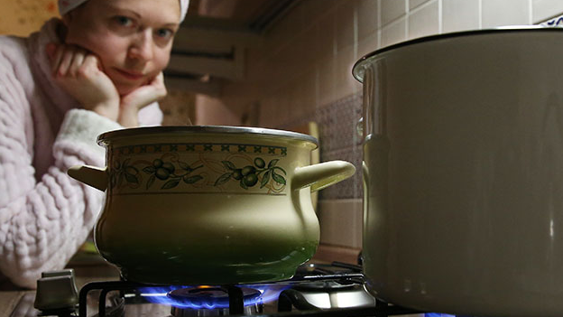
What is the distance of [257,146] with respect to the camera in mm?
454

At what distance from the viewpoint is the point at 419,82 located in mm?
329

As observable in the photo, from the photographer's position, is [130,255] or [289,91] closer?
[130,255]

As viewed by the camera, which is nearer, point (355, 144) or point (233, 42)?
point (355, 144)

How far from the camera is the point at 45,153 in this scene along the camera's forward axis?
3.45 ft

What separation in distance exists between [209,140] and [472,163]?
0.66 feet

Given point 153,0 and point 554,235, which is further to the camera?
point 153,0

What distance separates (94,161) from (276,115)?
1.16 metres

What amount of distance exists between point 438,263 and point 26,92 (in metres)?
0.88

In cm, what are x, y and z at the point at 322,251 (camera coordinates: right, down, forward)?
(9, 19, 130)

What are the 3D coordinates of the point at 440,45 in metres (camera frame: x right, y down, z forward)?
(0.08, -0.06, 0.32)

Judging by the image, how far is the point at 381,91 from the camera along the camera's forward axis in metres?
0.36

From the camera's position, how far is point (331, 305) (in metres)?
0.49

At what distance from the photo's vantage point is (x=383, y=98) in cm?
36

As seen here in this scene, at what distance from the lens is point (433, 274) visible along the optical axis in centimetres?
31

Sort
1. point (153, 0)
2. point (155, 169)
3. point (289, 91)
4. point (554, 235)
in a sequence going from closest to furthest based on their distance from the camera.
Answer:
point (554, 235), point (155, 169), point (153, 0), point (289, 91)

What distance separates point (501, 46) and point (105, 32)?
0.84 meters

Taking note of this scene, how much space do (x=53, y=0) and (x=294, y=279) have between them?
4093mm

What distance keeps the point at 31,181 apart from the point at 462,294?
30.6 inches

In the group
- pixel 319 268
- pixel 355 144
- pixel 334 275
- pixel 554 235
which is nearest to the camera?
pixel 554 235

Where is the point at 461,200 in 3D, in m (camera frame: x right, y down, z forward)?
(0.09, 0.02, 0.30)

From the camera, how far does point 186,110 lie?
162 inches

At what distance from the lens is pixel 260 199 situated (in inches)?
17.7
